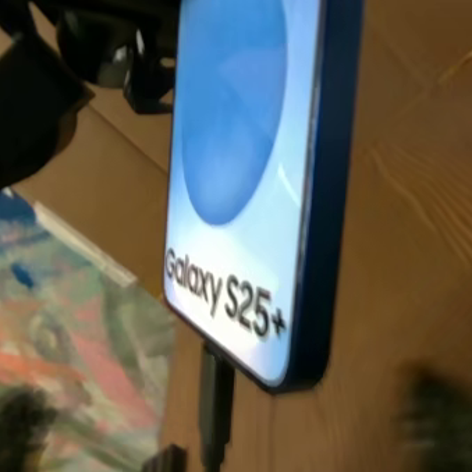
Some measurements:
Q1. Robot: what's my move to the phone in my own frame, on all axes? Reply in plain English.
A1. Along the gripper's own axes, the phone is offset from the fingertips by 0.6 centimetres right, 5.3 centimetres up and 2.3 centimetres forward.

